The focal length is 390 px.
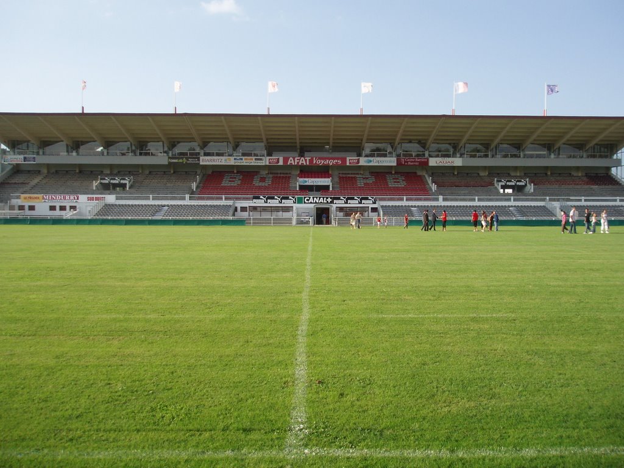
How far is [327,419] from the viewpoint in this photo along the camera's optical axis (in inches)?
122

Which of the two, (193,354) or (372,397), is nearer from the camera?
(372,397)

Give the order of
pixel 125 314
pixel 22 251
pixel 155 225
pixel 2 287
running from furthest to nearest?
pixel 155 225, pixel 22 251, pixel 2 287, pixel 125 314

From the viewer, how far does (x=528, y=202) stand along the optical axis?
1916 inches

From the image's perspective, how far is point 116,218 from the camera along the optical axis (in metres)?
42.7

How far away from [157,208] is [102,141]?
15.4m

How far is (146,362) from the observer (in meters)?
4.18

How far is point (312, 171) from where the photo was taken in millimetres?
57781

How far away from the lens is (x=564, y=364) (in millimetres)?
4156

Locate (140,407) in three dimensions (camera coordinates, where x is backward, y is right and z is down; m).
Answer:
(-3.26, -1.45, 1.47)

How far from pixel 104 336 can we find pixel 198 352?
4.81 feet

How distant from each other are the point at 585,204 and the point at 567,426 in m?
55.5

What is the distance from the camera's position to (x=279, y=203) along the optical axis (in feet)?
161

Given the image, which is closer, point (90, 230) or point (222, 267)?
point (222, 267)

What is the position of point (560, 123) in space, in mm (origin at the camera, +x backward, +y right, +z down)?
(-50094, 32200, -14342)

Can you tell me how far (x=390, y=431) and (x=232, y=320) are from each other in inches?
129

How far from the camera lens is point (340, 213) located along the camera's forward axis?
1935 inches

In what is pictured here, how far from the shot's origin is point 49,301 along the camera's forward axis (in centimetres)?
667

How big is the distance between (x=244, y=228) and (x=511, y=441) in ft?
109

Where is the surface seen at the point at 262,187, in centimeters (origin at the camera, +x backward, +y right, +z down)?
(-5322, -684, -642)

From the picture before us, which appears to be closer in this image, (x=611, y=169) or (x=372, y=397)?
(x=372, y=397)

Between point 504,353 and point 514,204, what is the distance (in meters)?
49.6

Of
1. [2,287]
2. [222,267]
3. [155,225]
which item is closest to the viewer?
[2,287]
